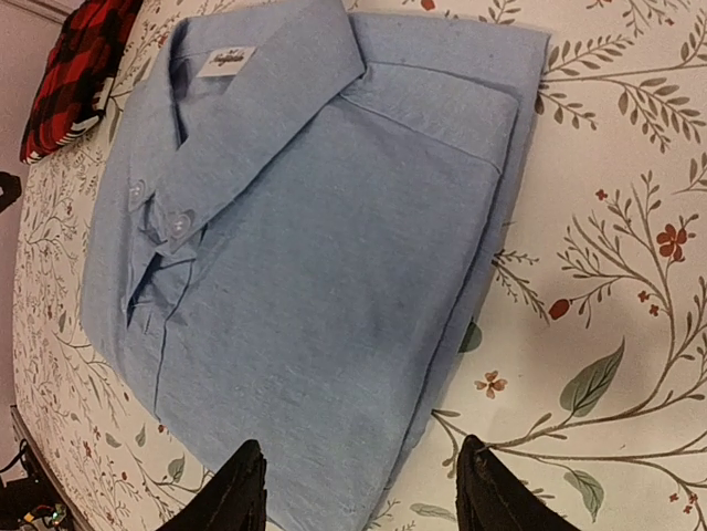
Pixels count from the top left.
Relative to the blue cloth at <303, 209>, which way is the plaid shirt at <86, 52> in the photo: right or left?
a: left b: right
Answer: a
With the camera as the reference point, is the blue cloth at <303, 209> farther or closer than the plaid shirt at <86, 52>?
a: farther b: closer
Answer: b
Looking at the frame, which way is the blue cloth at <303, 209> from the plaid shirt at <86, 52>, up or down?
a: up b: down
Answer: b
